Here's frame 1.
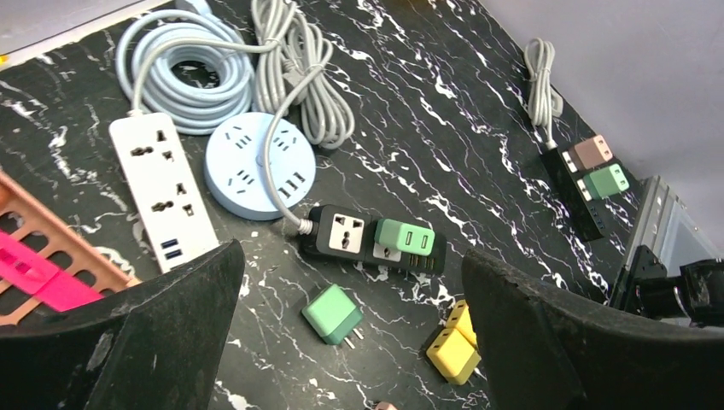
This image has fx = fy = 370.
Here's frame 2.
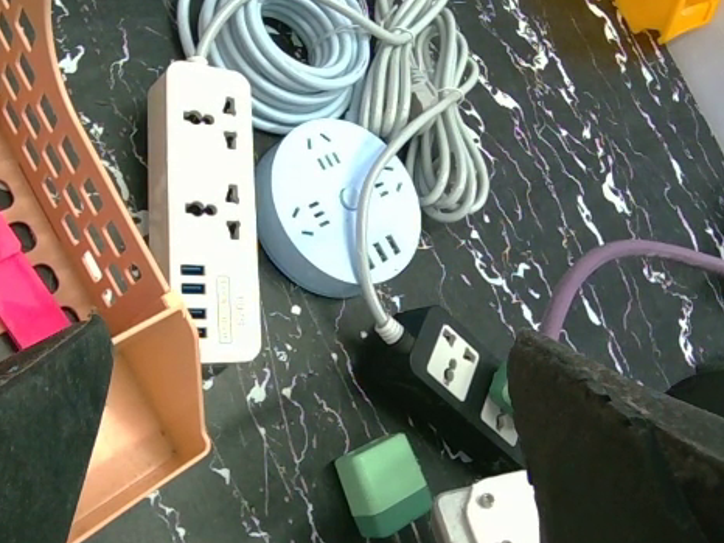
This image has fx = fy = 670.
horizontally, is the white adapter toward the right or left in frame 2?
Right
